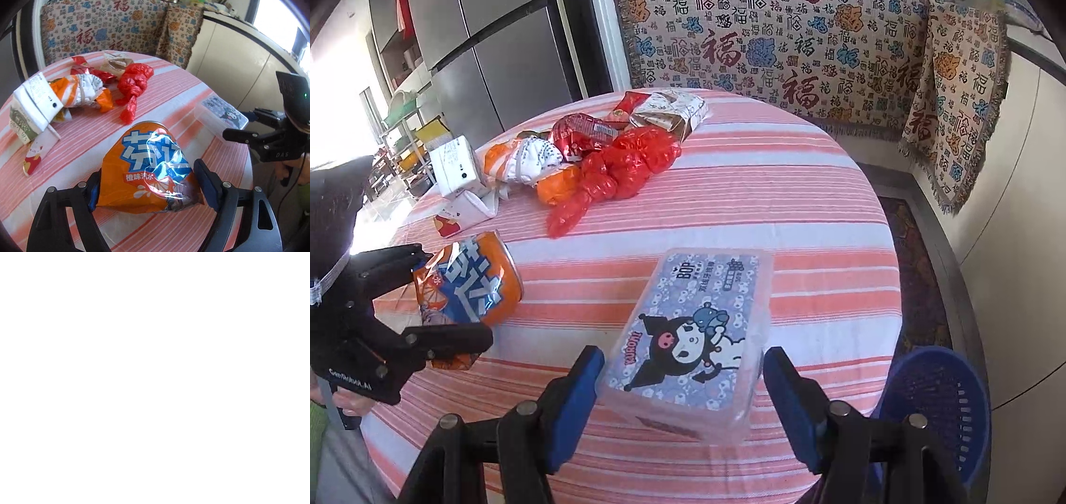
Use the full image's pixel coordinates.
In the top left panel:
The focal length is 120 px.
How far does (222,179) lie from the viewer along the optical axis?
0.139 m

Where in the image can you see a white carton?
[37, 101]

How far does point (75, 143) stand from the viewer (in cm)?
13.4

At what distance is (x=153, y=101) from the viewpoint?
21.2 centimetres

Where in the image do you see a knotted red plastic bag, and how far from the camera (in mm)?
(134, 81), 180 mm

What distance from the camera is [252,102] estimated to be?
1.831 feet

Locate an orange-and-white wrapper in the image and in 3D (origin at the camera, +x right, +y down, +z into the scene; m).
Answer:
(85,91), at (-0.089, -0.048, 0.132)

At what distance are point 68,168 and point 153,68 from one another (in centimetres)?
31.2

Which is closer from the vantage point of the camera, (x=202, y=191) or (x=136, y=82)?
(x=202, y=191)

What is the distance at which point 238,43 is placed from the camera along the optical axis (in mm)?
455

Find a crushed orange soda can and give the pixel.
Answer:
[147, 174]

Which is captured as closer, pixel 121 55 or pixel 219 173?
pixel 219 173

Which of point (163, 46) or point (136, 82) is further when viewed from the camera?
point (163, 46)

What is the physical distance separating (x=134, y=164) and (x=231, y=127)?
0.473ft

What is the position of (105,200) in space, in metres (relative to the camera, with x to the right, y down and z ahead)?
(-0.033, 0.049, 0.066)

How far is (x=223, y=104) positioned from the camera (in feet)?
0.587

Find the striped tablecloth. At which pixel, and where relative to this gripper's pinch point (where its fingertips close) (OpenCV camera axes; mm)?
[174, 93], offset (44, -109, 114)

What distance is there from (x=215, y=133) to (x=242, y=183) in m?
0.099

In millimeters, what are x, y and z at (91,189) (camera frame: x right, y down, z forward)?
(-44, 43, 68)

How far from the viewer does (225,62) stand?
60.3cm

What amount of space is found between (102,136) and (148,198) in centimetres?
11.2

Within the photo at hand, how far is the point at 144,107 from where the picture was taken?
19.9 cm
